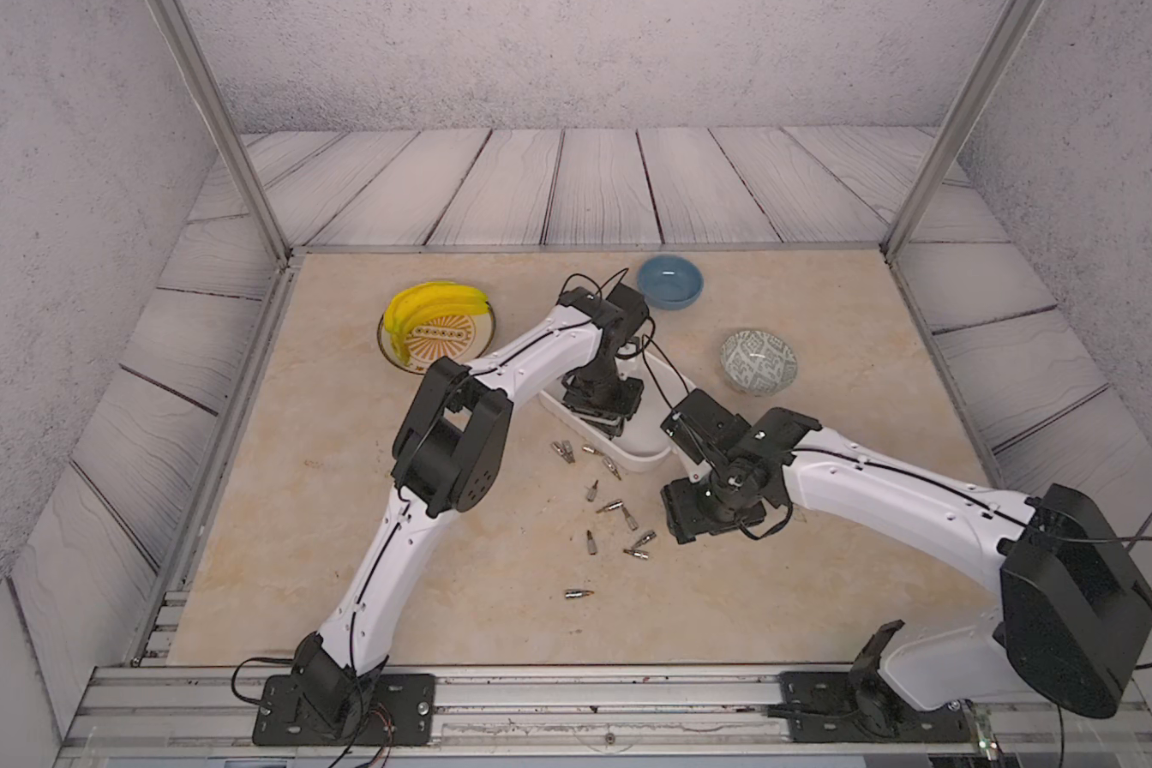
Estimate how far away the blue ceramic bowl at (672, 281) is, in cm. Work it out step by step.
Real size ≈ 11.5 cm
Edge pixels: (639, 281), (704, 281)
Apparent size = 704 - 639 = 65 px
Focal length ≈ 650 px
Depth = focal length * real size / apparent size = 650 * 11.5 / 65 = 115.0 cm
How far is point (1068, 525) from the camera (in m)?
0.442
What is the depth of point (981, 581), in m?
0.459
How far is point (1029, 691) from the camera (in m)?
0.463
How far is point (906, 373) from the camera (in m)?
1.053
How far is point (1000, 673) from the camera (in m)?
0.498
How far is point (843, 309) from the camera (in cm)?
114.2
